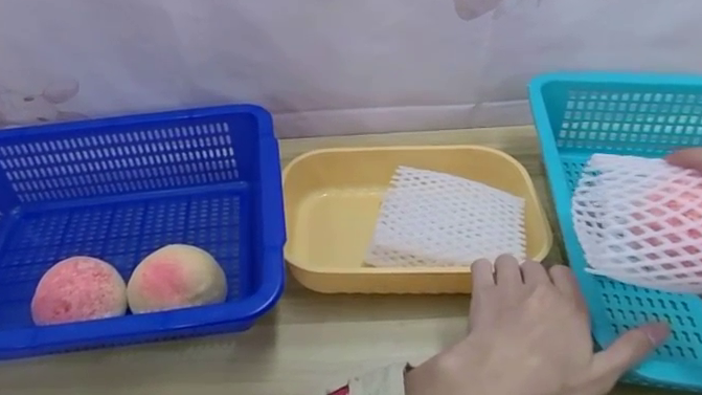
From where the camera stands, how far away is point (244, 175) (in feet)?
1.859

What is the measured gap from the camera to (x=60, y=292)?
1.312 ft

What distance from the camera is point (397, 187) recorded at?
49.4 cm

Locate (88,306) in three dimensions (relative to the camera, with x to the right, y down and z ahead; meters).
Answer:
(-0.211, 0.096, 0.404)

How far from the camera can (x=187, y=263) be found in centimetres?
41.9

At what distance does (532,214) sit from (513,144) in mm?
197

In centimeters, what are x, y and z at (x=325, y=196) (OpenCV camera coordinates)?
(-2.7, -0.2, 52.5)

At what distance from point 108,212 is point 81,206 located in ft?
0.117

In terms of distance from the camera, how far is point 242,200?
56.1 cm

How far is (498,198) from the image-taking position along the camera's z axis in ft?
1.594

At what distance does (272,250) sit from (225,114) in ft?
0.678

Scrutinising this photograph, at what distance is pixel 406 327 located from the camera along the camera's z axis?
45.9 centimetres

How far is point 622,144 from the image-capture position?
588 millimetres

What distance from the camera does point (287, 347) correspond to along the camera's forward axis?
44.6 cm

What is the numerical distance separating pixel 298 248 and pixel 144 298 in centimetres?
15.6

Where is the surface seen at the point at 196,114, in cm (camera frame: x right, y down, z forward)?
(-16.6, -9.8, 52.2)
